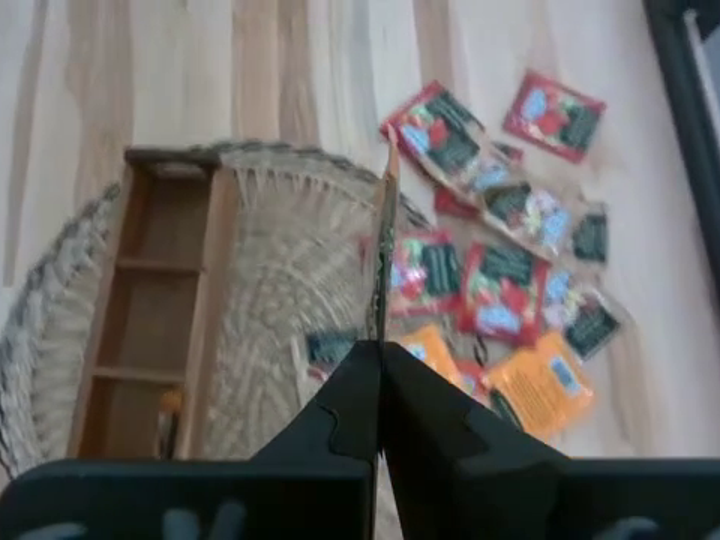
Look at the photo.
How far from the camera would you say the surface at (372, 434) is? About 6.6 cm.
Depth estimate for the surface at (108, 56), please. 44.0 cm or so.
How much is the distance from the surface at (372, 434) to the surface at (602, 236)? I get 41.2 cm.
